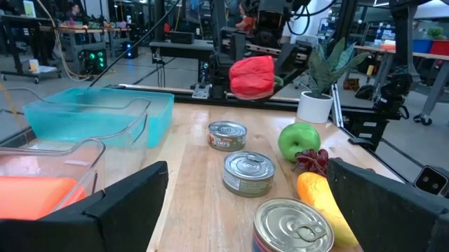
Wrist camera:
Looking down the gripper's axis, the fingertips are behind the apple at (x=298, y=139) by 31.0cm.
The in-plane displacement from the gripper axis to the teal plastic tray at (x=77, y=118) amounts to 29.5cm left and 7.3cm down.
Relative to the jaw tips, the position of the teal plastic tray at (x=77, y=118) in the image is higher.
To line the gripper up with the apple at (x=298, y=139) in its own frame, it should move 12.9cm right and 11.5cm down.
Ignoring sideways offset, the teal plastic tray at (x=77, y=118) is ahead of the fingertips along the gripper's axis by 31.2cm.
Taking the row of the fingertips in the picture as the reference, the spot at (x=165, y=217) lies below it.
